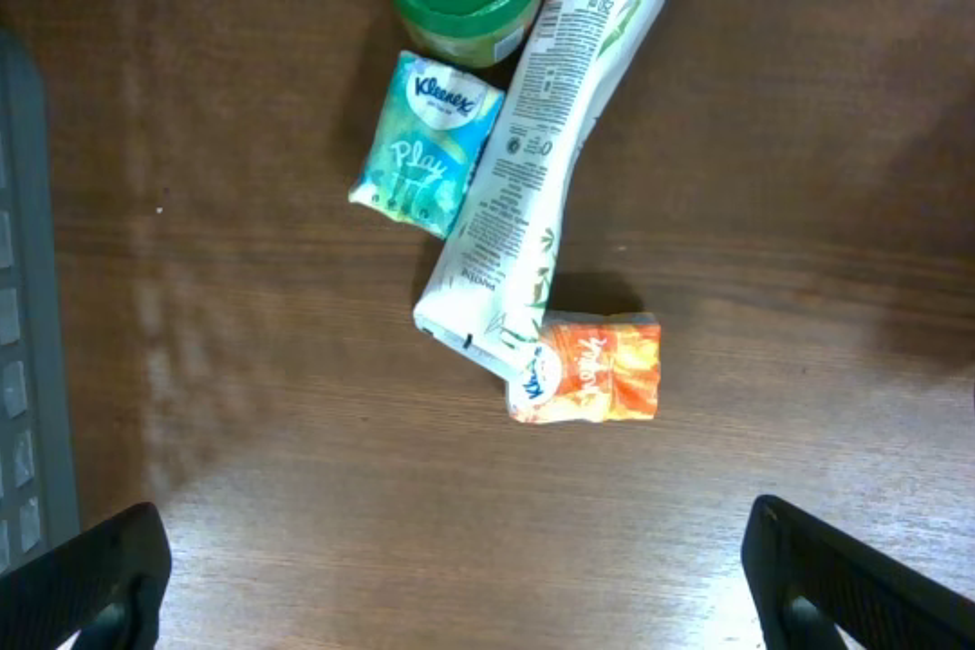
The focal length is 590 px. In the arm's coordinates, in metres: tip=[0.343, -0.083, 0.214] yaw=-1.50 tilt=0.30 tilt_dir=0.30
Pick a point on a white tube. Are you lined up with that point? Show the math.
White tube: at (481, 306)
Where the gripper would land: (485, 334)
Gap right in the picture ≈ -0.002 m
Gap up in the picture ≈ 0.014 m
Picture right, in the arm's axes = (cos(yaw), sin(yaw)) = (cos(-1.50), sin(-1.50)) = (0.071, -0.997)
Picture up, in the arm's axes = (-sin(yaw), cos(yaw)) = (0.997, 0.071)
Move = gap right × picture right + gap up × picture up = -0.002 × (0.071, -0.997) + 0.014 × (0.997, 0.071) = (0.014, 0.003) m
Goal = tip + move = (0.343, -0.083) + (0.014, 0.003) = (0.357, -0.080) m
Distance to move = √(0.014² + 0.003²) = 0.014 m
Lined up (within 0.02 m)? 0.014 < 0.02, so yes
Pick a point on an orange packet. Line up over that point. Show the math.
Orange packet: at (589, 380)
Where the gripper would land: (485, 334)
Gap right in the picture ≈ 0.051 m
Gap up in the picture ≈ -0.024 m
Picture right, in the arm's axes = (cos(yaw), sin(yaw)) = (cos(-1.50), sin(-1.50)) = (0.071, -0.997)
Picture up, in the arm's axes = (-sin(yaw), cos(yaw)) = (0.997, 0.071)
Move = gap right × picture right + gap up × picture up = 0.051 × (0.071, -0.997) + (-0.024) × (0.997, 0.071) = (-0.020, -0.053) m
Goal = tip + move = (0.343, -0.083) + (-0.020, -0.053) = (0.323, -0.136) m
Distance to move = √((-0.020)² + (-0.053)²) = 0.057 m
Lined up to begin with (within 0.02 m)? 0.057 ≥ 0.02, so no
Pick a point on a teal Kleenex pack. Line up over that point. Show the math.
Teal Kleenex pack: at (441, 109)
Where the gripper would land: (485, 334)
Gap right in the picture ≈ -0.023 m
Gap up in the picture ≈ 0.104 m
Picture right, in the arm's axes = (cos(yaw), sin(yaw)) = (cos(-1.50), sin(-1.50)) = (0.071, -0.997)
Picture up, in the arm's axes = (-sin(yaw), cos(yaw)) = (0.997, 0.071)
Move = gap right × picture right + gap up × picture up = -0.023 × (0.071, -0.997) + 0.104 × (0.997, 0.071) = (0.102, 0.030) m
Goal = tip + move = (0.343, -0.083) + (0.102, 0.030) = (0.445, -0.053) m
Distance to move = √(0.102² + 0.030²) = 0.106 m
Lined up to begin with (within 0.02 m)? 0.106 ≥ 0.02, so no
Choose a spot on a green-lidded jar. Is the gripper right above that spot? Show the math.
Green-lidded jar: at (468, 29)
Where the gripper would land: (485, 334)
Gap right in the picture ≈ -0.008 m
Gap up in the picture ≈ 0.126 m
Picture right, in the arm's axes = (cos(yaw), sin(yaw)) = (cos(-1.50), sin(-1.50)) = (0.071, -0.997)
Picture up, in the arm's axes = (-sin(yaw), cos(yaw)) = (0.997, 0.071)
Move = gap right × picture right + gap up × picture up = -0.008 × (0.071, -0.997) + 0.126 × (0.997, 0.071) = (0.125, 0.017) m
Goal = tip + move = (0.343, -0.083) + (0.125, 0.017) = (0.468, -0.066) m
Distance to move = √(0.125² + 0.017²) = 0.126 m
Lined up (within 0.02 m)? 0.126 ≥ 0.02, so no
